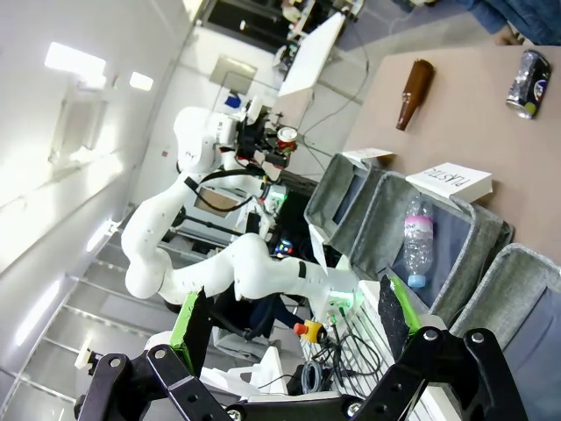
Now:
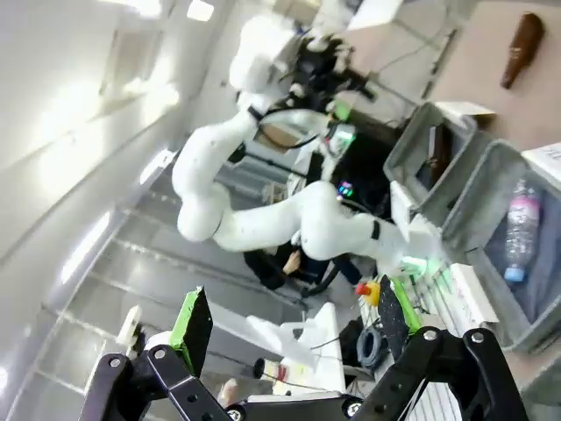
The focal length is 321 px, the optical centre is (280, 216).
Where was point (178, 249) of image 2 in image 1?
[127, 316]
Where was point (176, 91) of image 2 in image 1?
[120, 161]
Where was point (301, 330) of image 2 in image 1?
[248, 374]
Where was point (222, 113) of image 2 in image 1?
[163, 182]
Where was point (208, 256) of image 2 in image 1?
[154, 322]
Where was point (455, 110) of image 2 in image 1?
[358, 155]
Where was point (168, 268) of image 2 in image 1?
[119, 334]
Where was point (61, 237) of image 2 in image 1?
[15, 301]
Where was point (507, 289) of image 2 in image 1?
[414, 296]
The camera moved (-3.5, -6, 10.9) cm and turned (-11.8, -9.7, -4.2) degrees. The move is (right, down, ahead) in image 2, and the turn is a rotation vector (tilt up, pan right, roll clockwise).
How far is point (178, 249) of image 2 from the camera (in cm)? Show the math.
Match in image 1: (127, 316)
Lens distortion: too large to triangulate
Estimated depth ≈ 352.3 cm
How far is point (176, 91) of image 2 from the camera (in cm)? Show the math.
Match in image 1: (120, 161)
Lens distortion: too large to triangulate
Estimated depth ≈ 396.2 cm
